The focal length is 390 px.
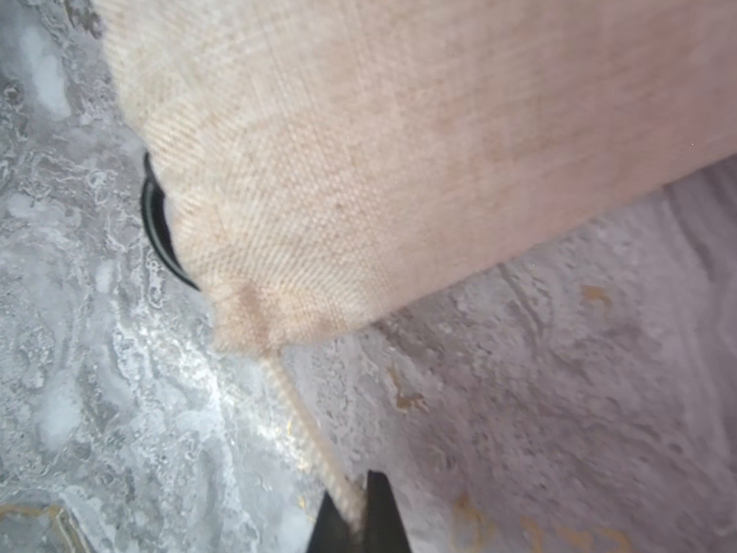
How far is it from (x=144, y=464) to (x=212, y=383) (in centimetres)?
3.6

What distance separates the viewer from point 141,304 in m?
0.131

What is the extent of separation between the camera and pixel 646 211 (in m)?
0.119

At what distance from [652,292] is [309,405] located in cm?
10.7

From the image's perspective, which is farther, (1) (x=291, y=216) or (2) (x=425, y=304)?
(2) (x=425, y=304)

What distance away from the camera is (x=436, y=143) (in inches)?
2.77

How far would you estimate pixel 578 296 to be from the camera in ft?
0.395

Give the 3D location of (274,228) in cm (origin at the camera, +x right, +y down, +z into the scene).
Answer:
(-1.8, -0.9, 7.4)

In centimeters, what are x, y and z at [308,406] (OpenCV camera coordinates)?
(-2.0, 3.9, 12.7)

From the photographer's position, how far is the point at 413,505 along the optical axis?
0.124 m

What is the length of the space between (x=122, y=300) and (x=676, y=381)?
0.573ft

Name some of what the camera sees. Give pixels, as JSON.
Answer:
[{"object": "beige drawstring", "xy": [306, 427]}]

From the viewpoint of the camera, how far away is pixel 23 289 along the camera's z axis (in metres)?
0.134

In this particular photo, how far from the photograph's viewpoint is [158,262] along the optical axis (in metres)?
0.130

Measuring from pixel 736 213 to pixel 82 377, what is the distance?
0.210 metres

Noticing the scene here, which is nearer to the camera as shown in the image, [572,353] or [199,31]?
[199,31]

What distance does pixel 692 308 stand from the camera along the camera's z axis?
11.8 cm
